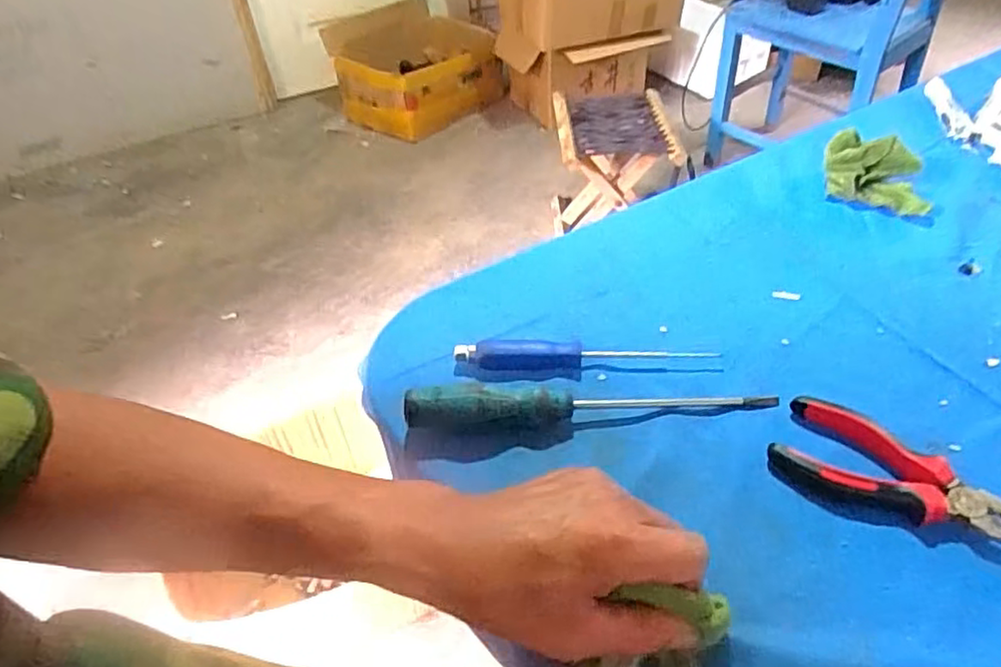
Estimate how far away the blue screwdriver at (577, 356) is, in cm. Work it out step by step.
Edge pixels: (453, 354), (721, 356)
Actual size across the line of sight: about 19.7 cm
Size in pixels = sqrt((721 - 453)^2 + (356 - 354)^2) = 268 px
Focal length: about 670 px
Depth = focal length * actual size / size in pixels = 670 * 19.7 / 268 = 49.2 cm
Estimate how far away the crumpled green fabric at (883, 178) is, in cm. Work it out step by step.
Edge pixels: (823, 167), (921, 167)
Actual size across the line of sight: about 9.7 cm
Size in pixels = 921 - 823 = 98 px
Depth = focal length * actual size / size in pixels = 670 * 9.7 / 98 = 66.3 cm
